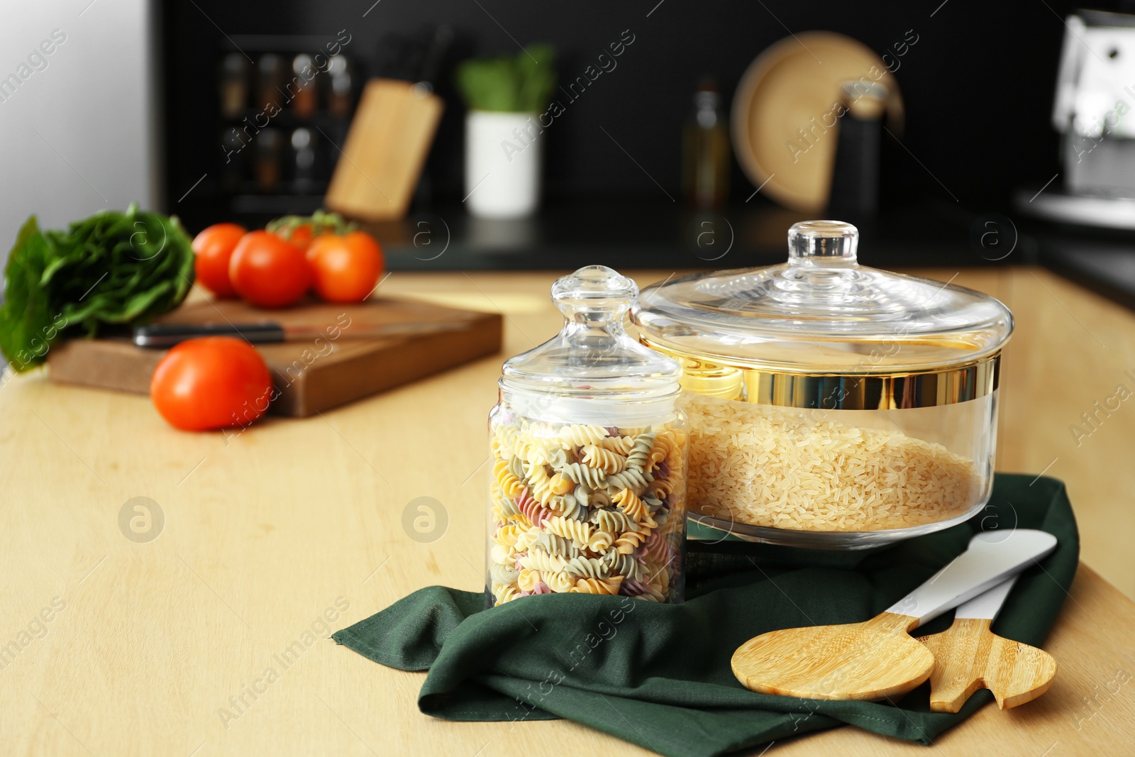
Question: Give the range difference of the knife at 281,330 relative to the glass lid at 823,312.
Answer: The difference in camera distance, the knife at 281,330 minus the glass lid at 823,312, is 48 cm.

Question: Let me know the depth of the glass jar with pasta at 587,456.
Answer: The glass jar with pasta at 587,456 has a depth from the camera of 80 cm.

Question: What is the true 3D distance from the wooden spatula at 884,633 to the glass lid at 823,312?
Answer: The 3D distance between the wooden spatula at 884,633 and the glass lid at 823,312 comes to 16 cm.

